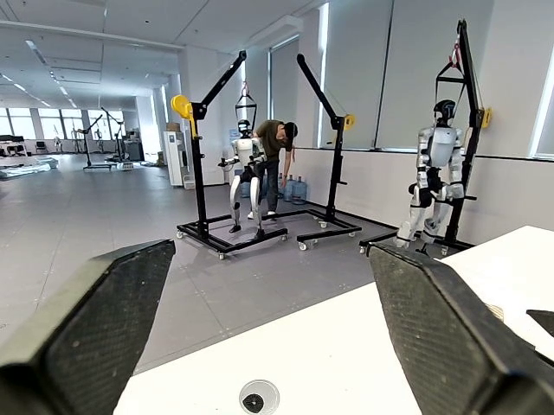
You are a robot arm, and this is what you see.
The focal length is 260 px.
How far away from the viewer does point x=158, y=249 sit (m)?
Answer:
0.089
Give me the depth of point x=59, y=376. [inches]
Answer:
2.3
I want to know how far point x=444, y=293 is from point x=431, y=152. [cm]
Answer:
210.7
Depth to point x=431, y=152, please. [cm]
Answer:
182.2
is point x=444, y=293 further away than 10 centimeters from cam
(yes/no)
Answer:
No
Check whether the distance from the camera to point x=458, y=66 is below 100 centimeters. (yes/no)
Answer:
No
